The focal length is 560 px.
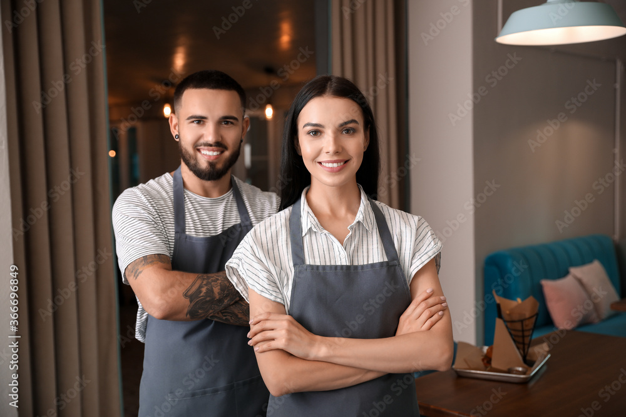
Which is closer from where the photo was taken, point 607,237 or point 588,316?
point 588,316

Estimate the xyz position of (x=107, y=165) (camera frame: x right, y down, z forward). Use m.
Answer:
(-0.89, -0.18, 2.42)

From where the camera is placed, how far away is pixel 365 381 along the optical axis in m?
1.30

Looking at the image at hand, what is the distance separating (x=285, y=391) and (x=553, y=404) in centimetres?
89

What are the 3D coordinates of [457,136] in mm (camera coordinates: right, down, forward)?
(944, -469, 3639)

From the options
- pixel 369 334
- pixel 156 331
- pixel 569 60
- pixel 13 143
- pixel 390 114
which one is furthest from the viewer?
pixel 569 60

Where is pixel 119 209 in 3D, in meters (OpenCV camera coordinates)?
(-0.57, 0.00, 1.65)

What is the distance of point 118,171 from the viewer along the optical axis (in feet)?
13.9

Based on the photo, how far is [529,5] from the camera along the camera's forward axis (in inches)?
158

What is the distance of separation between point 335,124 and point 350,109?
58 millimetres

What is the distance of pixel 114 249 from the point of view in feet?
8.13

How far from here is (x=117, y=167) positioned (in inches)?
164

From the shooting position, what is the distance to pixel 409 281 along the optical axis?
1.41m

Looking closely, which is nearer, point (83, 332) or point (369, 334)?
point (369, 334)

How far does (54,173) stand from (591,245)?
4049 millimetres

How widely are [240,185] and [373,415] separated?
0.87 metres

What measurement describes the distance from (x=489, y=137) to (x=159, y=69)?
2.34 m

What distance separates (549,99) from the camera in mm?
4242

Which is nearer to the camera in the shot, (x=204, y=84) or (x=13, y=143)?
(x=204, y=84)

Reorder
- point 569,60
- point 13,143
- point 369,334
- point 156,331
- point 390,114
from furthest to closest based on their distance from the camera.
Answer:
point 569,60 → point 390,114 → point 13,143 → point 156,331 → point 369,334

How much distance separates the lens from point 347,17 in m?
3.40

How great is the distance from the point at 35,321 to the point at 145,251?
3.15ft

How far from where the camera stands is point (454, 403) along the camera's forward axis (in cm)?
167
